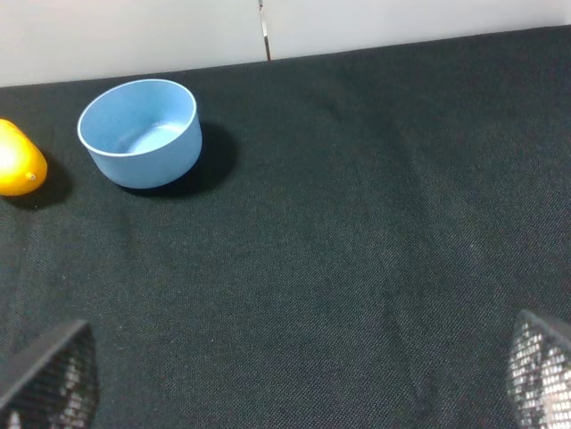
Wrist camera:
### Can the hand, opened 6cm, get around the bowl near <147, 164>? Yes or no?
No

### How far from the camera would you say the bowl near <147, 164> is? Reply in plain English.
Roughly 47.8cm from the viewpoint.

